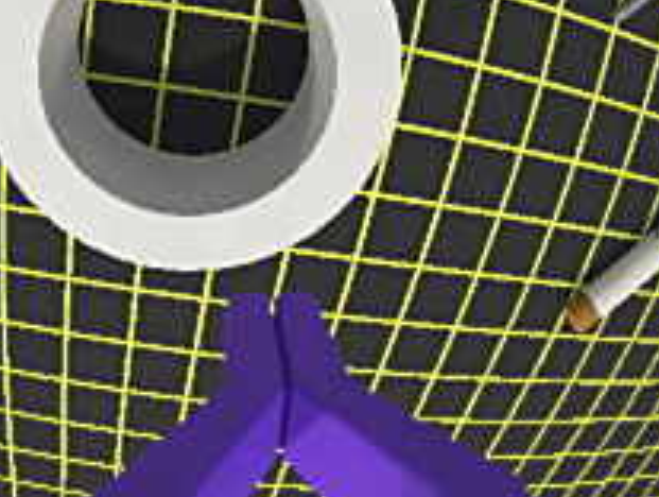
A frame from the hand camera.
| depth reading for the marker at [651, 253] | 24.2 cm |
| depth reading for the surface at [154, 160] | 18.6 cm |
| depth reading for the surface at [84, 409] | 24.6 cm |
